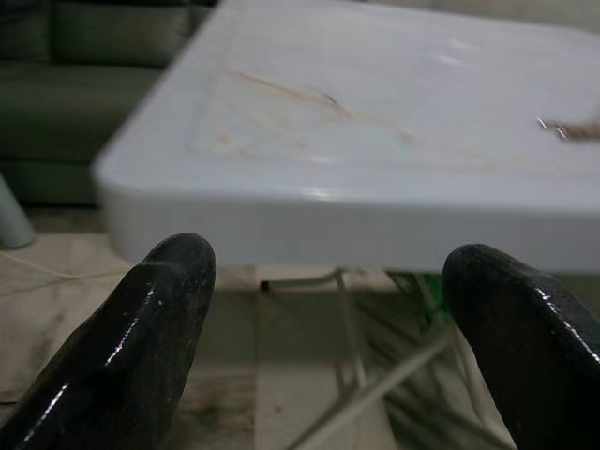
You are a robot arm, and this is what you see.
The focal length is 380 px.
closest to lens, point <238, 80> or point <276, 220>	Point <276, 220>.
farther item, point <485, 235> vs point <310, 373>	Point <310, 373>.
nearer to lens (point <115, 157> / point <308, 427>)	Point <115, 157>.
point <235, 112> distance to camera	24.9 cm.
measured distance point <485, 235> to point <115, 157>	19.5 cm.
point <235, 112> ↔ point <310, 373> distance	74.7 cm.
